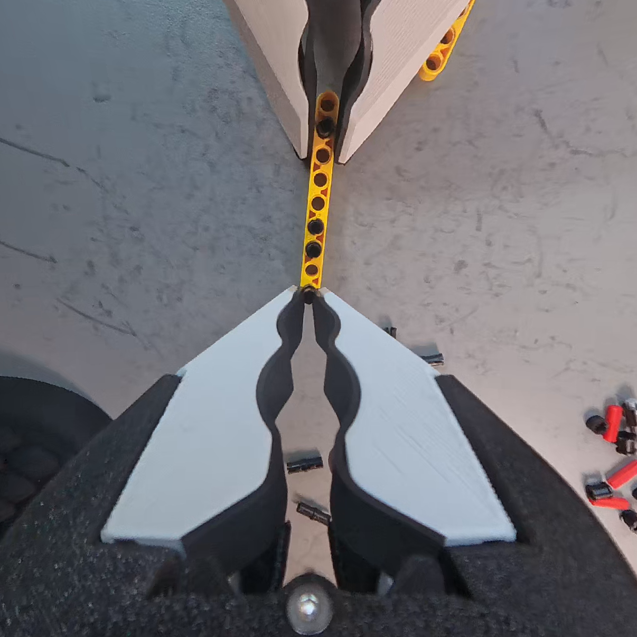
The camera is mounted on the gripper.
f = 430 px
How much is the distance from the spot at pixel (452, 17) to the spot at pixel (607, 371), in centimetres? 14.7 centimetres
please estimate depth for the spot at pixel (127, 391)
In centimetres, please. 18.1 centimetres
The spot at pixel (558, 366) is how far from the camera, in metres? 0.177 metres
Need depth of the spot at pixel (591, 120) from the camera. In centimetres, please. 15.3 centimetres
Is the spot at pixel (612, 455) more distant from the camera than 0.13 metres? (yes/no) yes
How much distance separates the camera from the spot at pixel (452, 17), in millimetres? 108 millimetres
